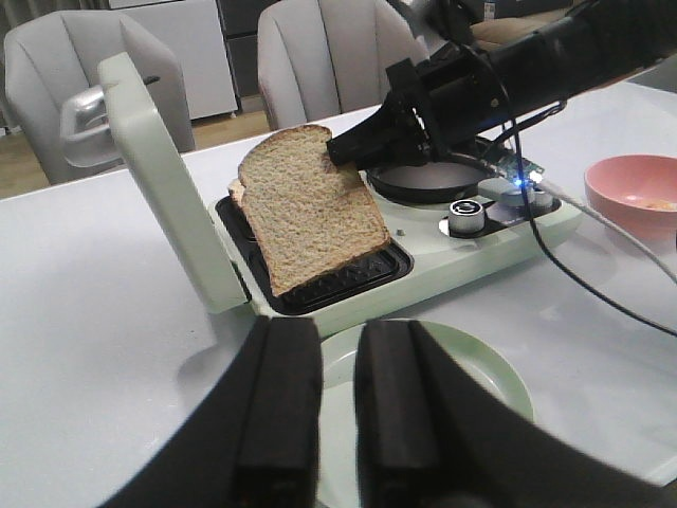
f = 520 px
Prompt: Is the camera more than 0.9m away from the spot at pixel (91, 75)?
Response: Yep

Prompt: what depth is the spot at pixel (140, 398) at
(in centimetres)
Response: 44.0cm

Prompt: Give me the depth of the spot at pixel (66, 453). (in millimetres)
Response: 399mm

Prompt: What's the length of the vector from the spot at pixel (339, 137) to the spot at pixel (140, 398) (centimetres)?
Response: 27.6cm

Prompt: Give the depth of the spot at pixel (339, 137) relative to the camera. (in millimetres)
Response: 429mm

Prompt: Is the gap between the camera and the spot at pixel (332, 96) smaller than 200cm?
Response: Yep

